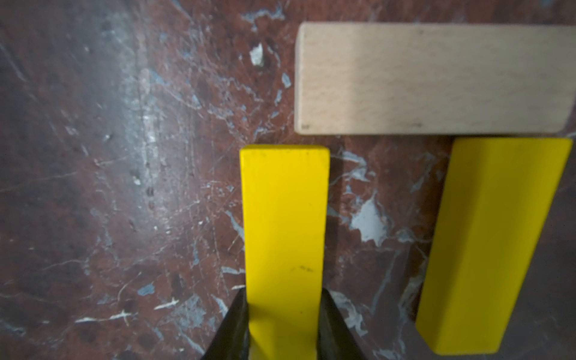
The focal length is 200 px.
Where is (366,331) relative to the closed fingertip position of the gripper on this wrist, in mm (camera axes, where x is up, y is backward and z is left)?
(-23, -11, -43)

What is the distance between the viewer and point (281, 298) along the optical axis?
81 millimetres

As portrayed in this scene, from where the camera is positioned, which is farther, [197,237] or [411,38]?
[197,237]

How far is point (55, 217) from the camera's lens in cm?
8.4

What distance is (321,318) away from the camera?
3.17 inches

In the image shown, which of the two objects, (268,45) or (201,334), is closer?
(268,45)

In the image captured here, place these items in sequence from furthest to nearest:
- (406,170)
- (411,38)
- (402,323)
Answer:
1. (402,323)
2. (406,170)
3. (411,38)

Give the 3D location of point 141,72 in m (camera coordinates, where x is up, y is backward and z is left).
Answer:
(0.036, -0.072, 0.050)

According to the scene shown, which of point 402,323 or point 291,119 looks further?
point 402,323

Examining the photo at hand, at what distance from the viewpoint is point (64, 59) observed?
0.070m

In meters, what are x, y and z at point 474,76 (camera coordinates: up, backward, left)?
(0.029, -0.062, -0.059)

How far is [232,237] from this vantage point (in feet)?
0.293

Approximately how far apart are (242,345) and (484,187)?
10.3cm

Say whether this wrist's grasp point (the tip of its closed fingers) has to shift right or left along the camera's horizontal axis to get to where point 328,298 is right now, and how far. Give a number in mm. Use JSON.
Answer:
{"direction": "right", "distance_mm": 18}

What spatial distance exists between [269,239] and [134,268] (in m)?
0.067

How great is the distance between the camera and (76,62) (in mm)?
70

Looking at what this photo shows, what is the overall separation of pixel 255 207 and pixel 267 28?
0.058 metres

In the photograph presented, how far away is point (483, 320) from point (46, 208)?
188mm

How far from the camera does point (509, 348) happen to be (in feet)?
0.369

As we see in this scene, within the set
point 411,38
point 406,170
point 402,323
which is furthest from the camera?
point 402,323

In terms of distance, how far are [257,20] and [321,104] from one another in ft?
0.118

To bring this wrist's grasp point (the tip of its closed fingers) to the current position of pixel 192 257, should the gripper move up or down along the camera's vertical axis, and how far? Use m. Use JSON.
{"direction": "up", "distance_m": 0.018}

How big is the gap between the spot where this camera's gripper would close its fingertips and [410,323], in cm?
7.0

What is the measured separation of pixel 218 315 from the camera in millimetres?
100

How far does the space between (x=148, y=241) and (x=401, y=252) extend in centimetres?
11.4

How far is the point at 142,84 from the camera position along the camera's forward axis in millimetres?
73

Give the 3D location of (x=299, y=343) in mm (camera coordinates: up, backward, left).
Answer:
(-65, -87, -7)
